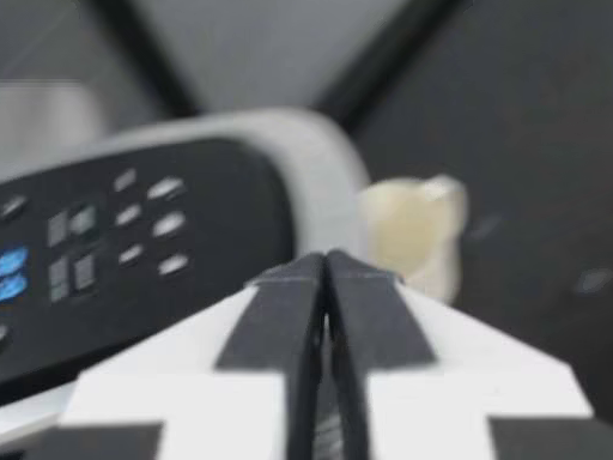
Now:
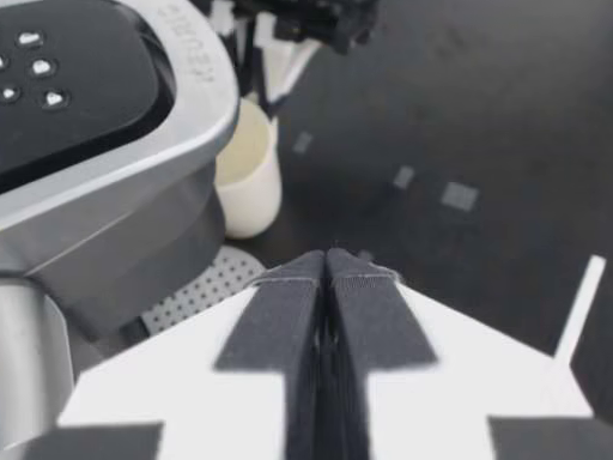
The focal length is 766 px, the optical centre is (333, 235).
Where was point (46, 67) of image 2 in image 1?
[171, 226]
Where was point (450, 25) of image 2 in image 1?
out of view
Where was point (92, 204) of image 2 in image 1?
hidden
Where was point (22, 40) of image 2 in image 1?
[153, 192]
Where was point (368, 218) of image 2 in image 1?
[546, 324]
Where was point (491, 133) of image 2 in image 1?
out of view
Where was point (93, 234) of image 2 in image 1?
hidden
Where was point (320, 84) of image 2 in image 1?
[509, 163]
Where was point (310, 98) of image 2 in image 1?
[497, 179]
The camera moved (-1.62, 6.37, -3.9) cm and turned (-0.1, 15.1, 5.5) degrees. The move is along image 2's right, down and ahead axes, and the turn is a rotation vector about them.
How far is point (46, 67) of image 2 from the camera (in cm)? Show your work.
Same point in image 1: (171, 226)
Lens distortion: small
With the camera's turn undone = (171, 226) rotated by (0.1, -15.1, -5.5) degrees = (-58, 251)
Parallax in y = 251 - 67 = 184 px
Pixels from centre = 251 - 235 = 16 px
Depth = (focal length * move down - pixels from centre * move ahead) / parallax = (766 * 6.37 - 16 * (-3.9)) / 184 = (4879.42 - (-62.4)) / 184 = 4941.82 / 184 = 26.9 cm
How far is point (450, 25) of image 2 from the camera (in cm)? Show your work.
Same point in image 1: out of view, so can't triangulate
Estimated depth ≈ 64.3 cm
